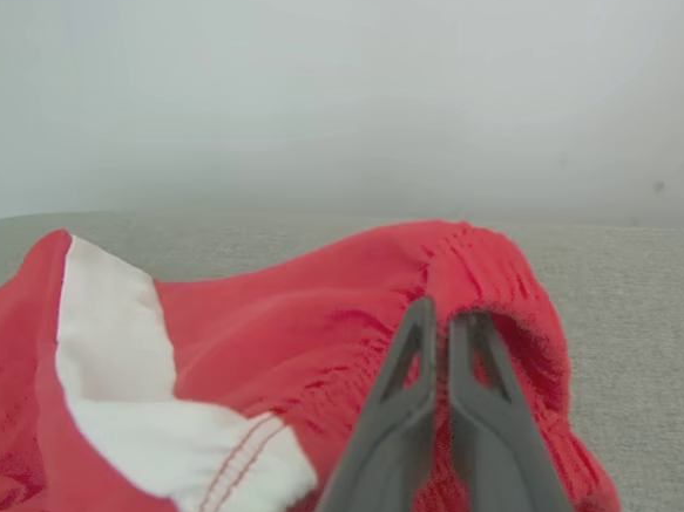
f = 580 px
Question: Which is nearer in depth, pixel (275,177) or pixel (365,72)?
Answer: Pixel (365,72).

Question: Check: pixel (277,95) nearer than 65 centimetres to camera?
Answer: Yep.

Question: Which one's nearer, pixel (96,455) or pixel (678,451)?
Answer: Pixel (96,455).

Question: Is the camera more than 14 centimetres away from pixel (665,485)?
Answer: Yep.

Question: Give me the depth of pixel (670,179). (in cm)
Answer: Approx. 42.6 centimetres.

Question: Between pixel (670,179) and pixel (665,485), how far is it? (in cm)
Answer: Approx. 31.2 centimetres.

